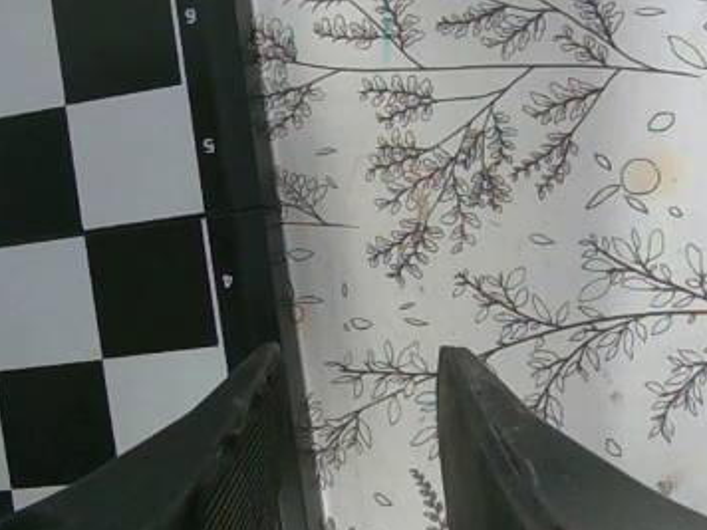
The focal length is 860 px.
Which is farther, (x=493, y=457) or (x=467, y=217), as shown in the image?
(x=467, y=217)

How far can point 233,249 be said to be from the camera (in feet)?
0.692

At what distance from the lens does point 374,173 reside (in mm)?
219

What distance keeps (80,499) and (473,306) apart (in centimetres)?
14.5

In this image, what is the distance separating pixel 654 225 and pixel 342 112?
82 mm

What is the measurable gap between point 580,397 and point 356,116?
90 millimetres

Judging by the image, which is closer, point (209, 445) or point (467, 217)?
point (209, 445)

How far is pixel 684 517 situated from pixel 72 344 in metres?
0.177

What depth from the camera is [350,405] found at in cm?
22.4

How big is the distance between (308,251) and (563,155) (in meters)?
0.068

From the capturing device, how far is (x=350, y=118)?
219mm

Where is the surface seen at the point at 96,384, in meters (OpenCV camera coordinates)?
(-0.066, 0.030, 0.220)

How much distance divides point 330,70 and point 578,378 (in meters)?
0.099

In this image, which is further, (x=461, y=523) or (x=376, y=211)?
(x=376, y=211)

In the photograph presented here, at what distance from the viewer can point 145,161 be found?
214 mm

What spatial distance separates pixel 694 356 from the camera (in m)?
0.206

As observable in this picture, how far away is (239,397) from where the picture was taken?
11.4 cm

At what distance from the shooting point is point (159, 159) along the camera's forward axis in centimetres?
21.3

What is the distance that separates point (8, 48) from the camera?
219mm

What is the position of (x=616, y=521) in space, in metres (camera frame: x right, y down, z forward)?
(0.023, 0.022, 0.074)

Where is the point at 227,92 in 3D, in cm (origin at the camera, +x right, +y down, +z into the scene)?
(-3.1, -4.2, 20.9)
